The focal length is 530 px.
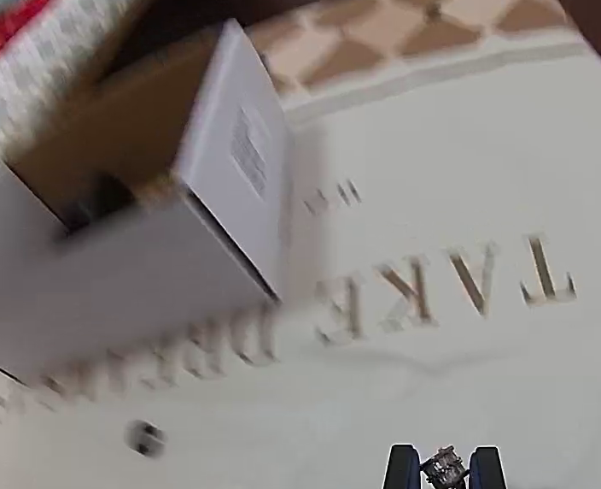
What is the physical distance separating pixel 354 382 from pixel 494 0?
0.269m

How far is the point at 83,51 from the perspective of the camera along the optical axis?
84.8 cm

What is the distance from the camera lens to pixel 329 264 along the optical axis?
0.730 ft

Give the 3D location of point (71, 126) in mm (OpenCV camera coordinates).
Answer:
(-141, -73, 292)

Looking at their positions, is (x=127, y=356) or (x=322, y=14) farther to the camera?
(x=322, y=14)

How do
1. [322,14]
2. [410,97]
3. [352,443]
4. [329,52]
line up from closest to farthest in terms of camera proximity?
[352,443]
[410,97]
[329,52]
[322,14]

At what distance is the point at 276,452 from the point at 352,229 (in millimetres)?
100

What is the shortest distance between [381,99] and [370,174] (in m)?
0.059

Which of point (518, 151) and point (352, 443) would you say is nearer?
point (352, 443)

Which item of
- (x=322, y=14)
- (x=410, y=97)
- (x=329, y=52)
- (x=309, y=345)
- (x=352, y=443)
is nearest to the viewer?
(x=352, y=443)

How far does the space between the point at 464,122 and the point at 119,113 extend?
0.625 feet

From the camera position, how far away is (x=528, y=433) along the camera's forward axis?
0.477 ft

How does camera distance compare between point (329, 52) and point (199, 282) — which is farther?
point (329, 52)

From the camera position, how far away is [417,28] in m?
0.317

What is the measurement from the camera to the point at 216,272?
206mm

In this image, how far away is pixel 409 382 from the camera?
17.4 centimetres

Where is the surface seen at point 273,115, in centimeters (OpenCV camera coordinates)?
(-1.6, -6.6, 26.8)

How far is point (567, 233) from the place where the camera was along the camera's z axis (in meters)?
0.182

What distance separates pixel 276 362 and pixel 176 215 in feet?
0.229

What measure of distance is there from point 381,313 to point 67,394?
0.175m

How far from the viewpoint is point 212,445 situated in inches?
7.66

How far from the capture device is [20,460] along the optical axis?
0.244 m

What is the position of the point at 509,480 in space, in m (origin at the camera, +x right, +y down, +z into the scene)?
(0.061, 0.071, 0.139)
